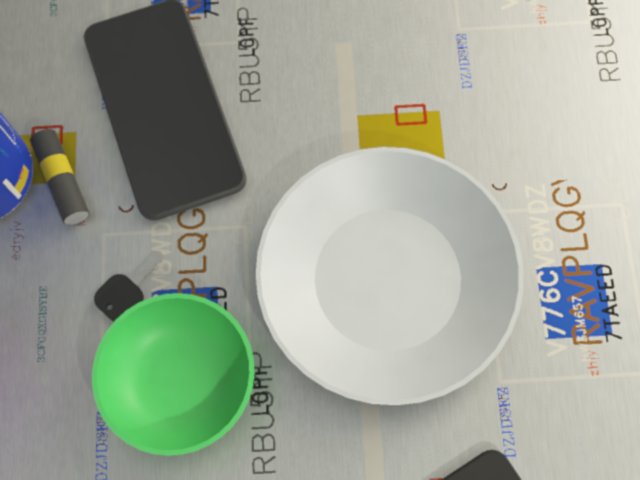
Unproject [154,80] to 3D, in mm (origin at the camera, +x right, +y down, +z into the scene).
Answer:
(-115, -110, 633)

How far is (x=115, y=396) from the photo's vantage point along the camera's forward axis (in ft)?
1.843

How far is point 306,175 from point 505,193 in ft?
0.443

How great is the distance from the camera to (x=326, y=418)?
57.0cm

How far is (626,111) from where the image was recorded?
2.067 ft

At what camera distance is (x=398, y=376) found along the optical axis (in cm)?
56.3

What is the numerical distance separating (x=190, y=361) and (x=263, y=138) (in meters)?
0.161

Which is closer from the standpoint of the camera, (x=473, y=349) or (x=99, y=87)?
(x=473, y=349)

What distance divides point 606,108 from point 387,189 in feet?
0.543

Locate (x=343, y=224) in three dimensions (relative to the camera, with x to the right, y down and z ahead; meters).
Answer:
(0.016, -0.010, 0.604)

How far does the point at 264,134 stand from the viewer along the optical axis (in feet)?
2.063

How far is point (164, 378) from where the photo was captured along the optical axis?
1.886 feet

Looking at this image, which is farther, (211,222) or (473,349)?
(211,222)

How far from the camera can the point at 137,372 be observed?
575mm

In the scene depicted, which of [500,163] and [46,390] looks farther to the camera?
[500,163]

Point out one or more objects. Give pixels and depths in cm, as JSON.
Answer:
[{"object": "key", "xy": [124, 289], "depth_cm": 59.4}, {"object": "battery", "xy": [59, 177], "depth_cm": 60.2}]

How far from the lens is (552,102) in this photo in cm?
63.3

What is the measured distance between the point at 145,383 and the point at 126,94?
200mm
